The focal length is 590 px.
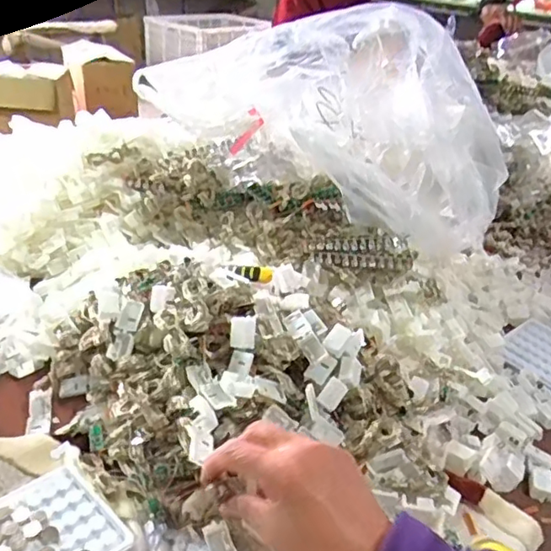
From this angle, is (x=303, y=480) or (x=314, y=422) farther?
(x=314, y=422)

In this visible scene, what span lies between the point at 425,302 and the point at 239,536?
1.105ft

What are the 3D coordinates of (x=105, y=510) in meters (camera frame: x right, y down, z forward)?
(-0.125, 0.173, 0.430)

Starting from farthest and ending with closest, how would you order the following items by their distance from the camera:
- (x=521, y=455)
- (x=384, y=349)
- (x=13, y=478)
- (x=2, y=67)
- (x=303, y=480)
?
(x=2, y=67)
(x=384, y=349)
(x=521, y=455)
(x=13, y=478)
(x=303, y=480)

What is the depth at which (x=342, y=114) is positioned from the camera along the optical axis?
0.856 metres

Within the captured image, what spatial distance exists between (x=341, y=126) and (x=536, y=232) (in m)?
0.367

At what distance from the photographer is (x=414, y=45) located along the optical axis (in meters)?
0.711

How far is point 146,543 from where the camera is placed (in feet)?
1.349

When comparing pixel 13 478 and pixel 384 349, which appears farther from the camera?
pixel 384 349

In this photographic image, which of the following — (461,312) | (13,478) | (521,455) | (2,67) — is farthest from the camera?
(2,67)

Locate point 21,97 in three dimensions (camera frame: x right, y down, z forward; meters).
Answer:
(-1.069, -0.749, 2.497)

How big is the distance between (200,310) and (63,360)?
0.529 ft

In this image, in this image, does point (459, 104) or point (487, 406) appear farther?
point (459, 104)

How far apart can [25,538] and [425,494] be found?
0.295 metres

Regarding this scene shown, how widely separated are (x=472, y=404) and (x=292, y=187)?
0.353 metres

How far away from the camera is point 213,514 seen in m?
0.421

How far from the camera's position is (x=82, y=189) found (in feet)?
2.564

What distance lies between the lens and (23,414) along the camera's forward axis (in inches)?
20.98

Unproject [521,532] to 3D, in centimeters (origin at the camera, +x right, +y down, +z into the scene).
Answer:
(18.7, 19.6, 44.2)

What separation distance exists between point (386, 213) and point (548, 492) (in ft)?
1.080

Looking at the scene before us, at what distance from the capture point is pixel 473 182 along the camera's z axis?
2.368ft

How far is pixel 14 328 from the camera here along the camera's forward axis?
24.91 inches

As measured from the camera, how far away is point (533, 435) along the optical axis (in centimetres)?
54.6
